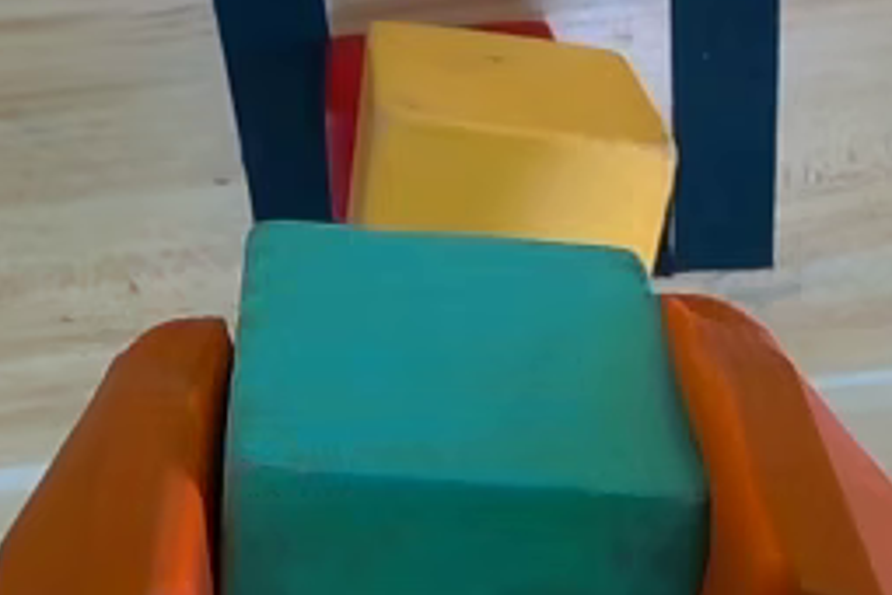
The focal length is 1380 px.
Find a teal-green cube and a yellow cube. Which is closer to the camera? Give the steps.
Teal-green cube: pixel (466, 498), depth ~ 11.3 cm
Yellow cube: pixel (498, 134), depth ~ 17.5 cm
Comparison: 11.3 < 17.5
Closer: teal-green cube
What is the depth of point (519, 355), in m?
0.126
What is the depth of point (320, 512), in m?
0.113
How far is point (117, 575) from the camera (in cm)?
10.1
